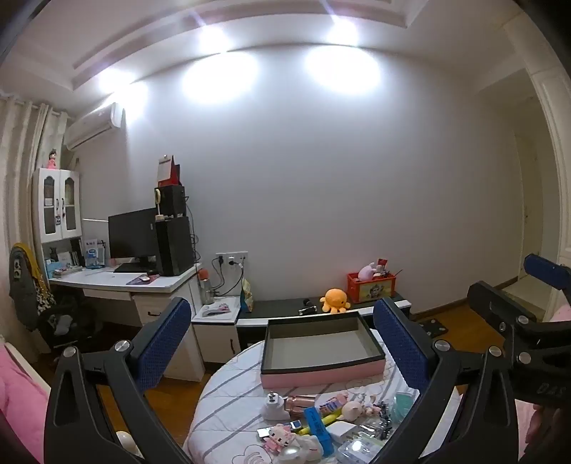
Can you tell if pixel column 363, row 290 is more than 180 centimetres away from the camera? no
